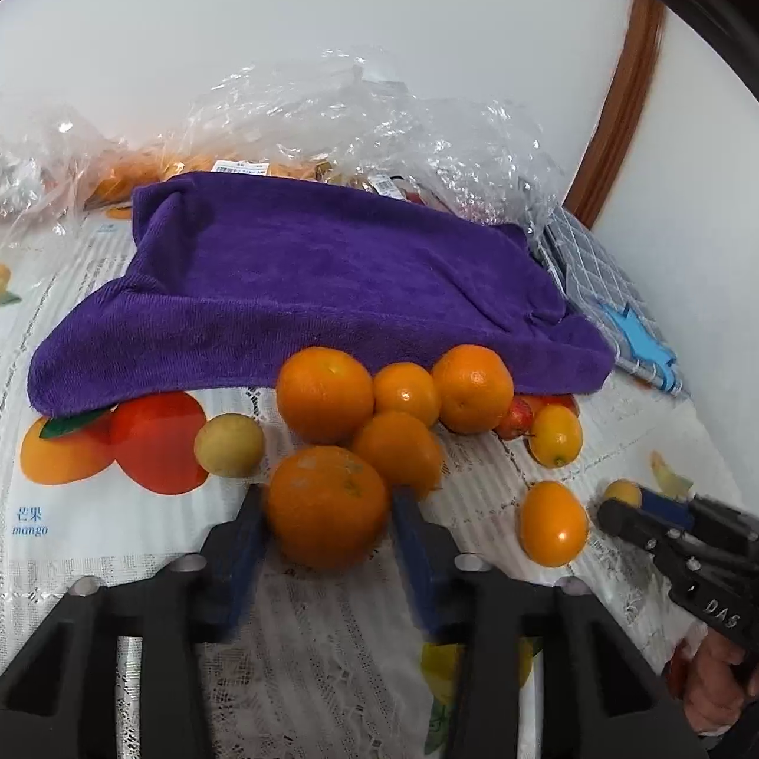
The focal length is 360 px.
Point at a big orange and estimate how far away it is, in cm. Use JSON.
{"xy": [327, 499], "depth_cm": 10.1}
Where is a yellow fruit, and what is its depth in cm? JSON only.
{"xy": [228, 443], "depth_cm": 12.2}
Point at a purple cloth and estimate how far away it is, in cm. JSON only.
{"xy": [245, 270], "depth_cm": 21.8}
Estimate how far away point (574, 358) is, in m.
0.199
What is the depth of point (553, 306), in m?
0.276
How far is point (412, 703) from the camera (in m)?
0.086
